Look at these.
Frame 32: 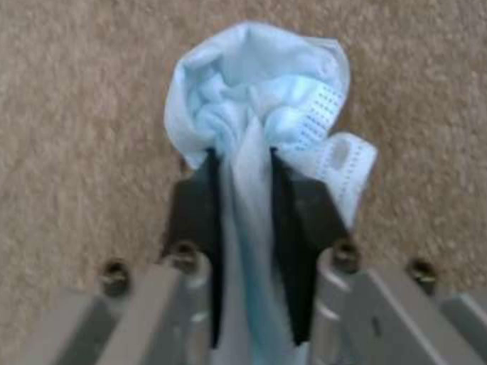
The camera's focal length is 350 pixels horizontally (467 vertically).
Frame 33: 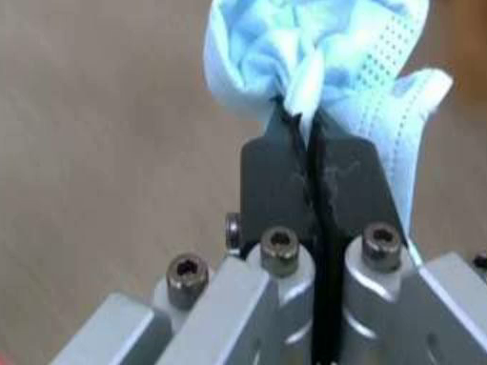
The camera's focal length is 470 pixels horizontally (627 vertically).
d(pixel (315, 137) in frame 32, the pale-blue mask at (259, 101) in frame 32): 2.3 centimeters
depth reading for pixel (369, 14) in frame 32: 14.8 centimeters
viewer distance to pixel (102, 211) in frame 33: 62.4 centimeters
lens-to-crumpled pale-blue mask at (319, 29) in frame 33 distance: 14.3 centimeters
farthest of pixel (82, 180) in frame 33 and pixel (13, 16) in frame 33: Pixel (13, 16) in frame 33
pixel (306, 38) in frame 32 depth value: 13.5 centimeters
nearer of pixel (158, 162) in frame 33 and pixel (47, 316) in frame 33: Pixel (47, 316) in frame 33
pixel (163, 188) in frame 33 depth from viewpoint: 65.3 centimeters
